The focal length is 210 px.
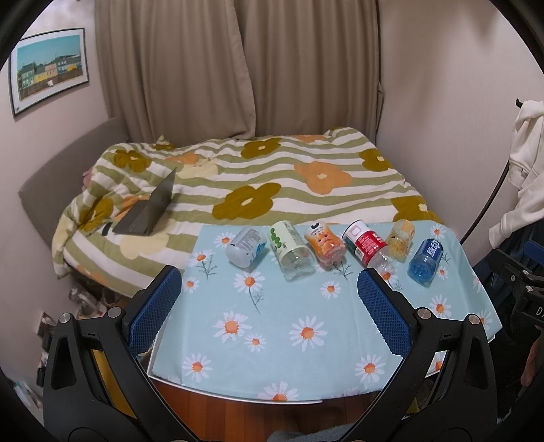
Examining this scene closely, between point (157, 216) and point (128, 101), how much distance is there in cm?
120.1

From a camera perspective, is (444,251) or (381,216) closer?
(444,251)

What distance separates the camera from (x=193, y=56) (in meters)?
1.13

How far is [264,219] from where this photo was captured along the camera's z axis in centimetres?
78.5

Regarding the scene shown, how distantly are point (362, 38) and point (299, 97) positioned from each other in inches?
28.11

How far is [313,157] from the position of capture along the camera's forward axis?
117.7cm

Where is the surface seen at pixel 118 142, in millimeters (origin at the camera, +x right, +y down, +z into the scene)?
(-1243, -537, 1318)

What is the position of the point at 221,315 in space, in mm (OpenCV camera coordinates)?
(-90, 199, 344)

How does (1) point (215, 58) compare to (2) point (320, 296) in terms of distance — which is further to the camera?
(1) point (215, 58)

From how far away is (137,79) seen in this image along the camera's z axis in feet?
3.79

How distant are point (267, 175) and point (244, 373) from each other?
87.1 cm

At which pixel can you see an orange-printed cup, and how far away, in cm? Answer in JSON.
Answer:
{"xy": [325, 243], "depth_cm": 39.9}

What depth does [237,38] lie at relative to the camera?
1.02 meters

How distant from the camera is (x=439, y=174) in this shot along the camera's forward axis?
0.81 metres

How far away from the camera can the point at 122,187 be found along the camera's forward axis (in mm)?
962

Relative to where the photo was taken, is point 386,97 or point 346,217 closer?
point 346,217

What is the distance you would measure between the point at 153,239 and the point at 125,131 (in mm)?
1302

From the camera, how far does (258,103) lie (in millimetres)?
1405
